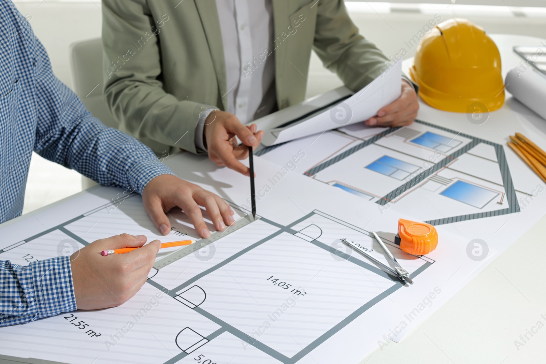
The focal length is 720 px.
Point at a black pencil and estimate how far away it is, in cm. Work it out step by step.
Pixel: (252, 182)
Endpoints: (250, 147), (254, 218)
Apparent size = sqrt((254 - 250)^2 + (218 - 147)^2) = 71 px
Physical size: about 12.8 cm
Distance = focal length * physical size / apparent size = 720 * 12.8 / 71 = 129.8 cm
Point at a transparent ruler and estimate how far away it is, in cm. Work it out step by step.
Pixel: (203, 242)
Endpoints: (153, 267), (257, 215)
Apparent size = sqrt((257 - 153)^2 + (267 - 215)^2) = 116 px
Physical size: about 19.4 cm
Distance = focal length * physical size / apparent size = 720 * 19.4 / 116 = 120.4 cm
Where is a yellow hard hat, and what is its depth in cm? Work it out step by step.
Pixel: (458, 68)
Endpoints: (427, 34), (497, 108)
Apparent size = sqrt((497 - 427)^2 + (108 - 34)^2) = 102 px
Physical size: about 23.0 cm
Distance = focal length * physical size / apparent size = 720 * 23.0 / 102 = 162.4 cm
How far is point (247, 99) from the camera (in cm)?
184.9
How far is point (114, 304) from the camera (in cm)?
109.7
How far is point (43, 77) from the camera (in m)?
1.385
